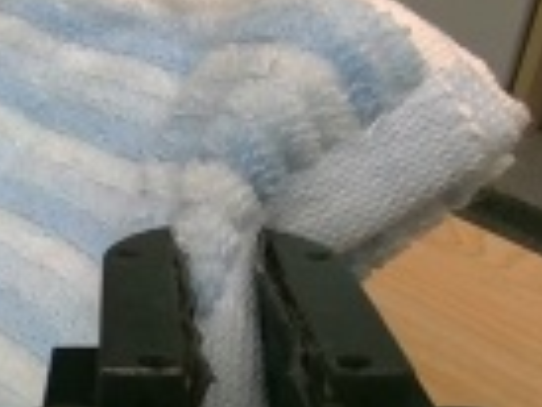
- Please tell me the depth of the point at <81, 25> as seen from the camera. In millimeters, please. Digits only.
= 178
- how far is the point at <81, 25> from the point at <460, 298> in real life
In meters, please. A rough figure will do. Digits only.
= 0.27
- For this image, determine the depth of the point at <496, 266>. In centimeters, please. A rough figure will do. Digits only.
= 42
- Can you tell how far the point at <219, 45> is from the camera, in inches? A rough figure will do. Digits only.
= 6
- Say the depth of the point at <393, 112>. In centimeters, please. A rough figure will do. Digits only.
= 13
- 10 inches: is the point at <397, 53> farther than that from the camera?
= nope
